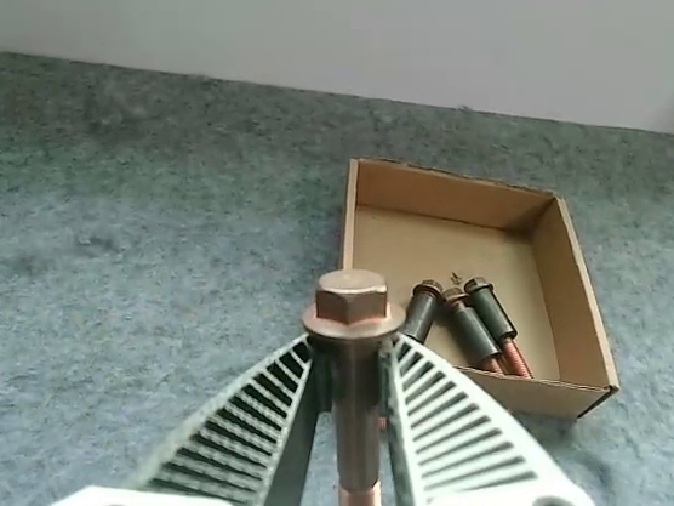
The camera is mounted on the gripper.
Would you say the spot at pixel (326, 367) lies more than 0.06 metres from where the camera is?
yes
